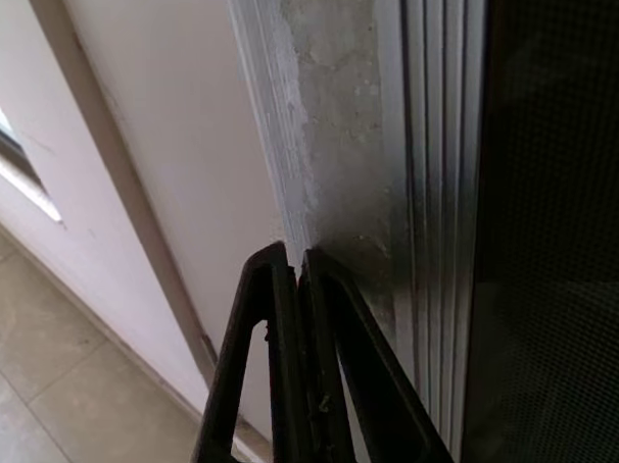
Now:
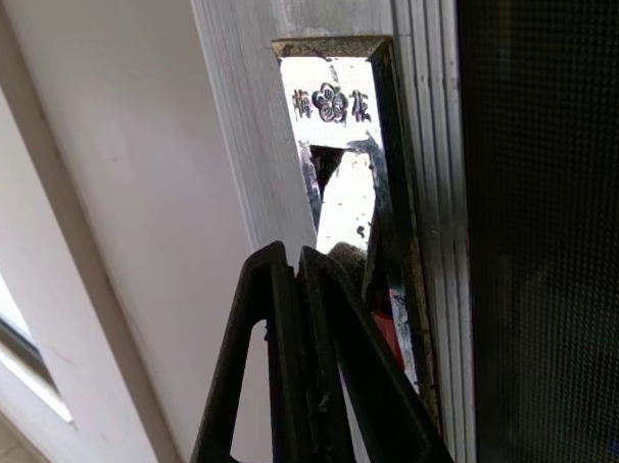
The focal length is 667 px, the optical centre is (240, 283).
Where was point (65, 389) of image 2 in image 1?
[51, 184]
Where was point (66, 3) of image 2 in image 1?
out of view
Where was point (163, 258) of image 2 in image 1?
[139, 11]
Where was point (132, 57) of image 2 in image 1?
out of view
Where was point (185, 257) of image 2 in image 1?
[163, 5]
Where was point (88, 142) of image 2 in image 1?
out of view
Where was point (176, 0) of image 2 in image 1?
out of view
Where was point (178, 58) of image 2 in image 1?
out of view
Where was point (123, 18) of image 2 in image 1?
out of view
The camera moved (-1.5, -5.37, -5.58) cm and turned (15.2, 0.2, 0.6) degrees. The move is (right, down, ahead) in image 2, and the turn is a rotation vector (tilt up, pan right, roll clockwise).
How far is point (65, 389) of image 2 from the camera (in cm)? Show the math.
Same point in image 1: (51, 184)
Lens distortion: small
With the camera's turn undone = (51, 184) rotated by (-15.2, -0.2, -0.6) degrees = (49, 364)
Shift in y = 364 − 389 = -25 px
Pixels from centre = 364 − 283 = 81 px
Depth = (focal length × move down − pixels from centre × move ahead) ÷ shift = (667 × (-5.37) − 81 × (-5.58)) ÷ (-25) = (-3581.79 − (-451.98)) ÷ (-25) = -3129.81 ÷ (-25) = 125.2 cm
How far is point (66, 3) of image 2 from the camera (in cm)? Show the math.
Same point in image 1: out of view, so can't triangulate
Estimated depth ≈ 58.3 cm
